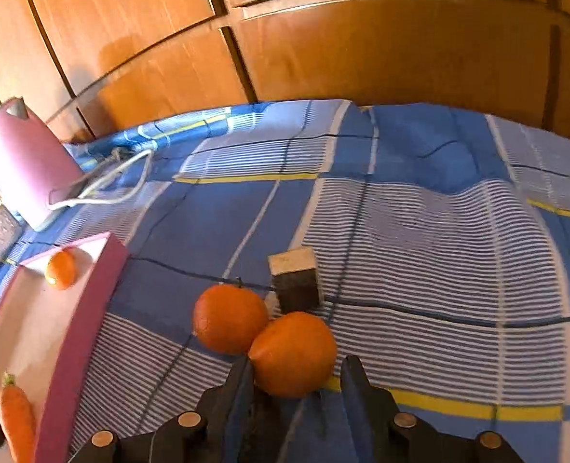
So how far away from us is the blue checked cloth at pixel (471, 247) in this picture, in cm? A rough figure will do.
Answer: 16cm.
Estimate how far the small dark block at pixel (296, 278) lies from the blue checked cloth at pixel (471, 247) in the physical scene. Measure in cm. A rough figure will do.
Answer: 11cm.
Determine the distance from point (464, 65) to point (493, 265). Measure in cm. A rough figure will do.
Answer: 26cm.
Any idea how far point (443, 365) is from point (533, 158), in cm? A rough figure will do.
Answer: 22cm.
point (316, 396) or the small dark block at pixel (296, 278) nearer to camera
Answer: Point (316, 396).
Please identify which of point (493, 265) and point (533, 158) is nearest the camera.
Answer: Point (493, 265).
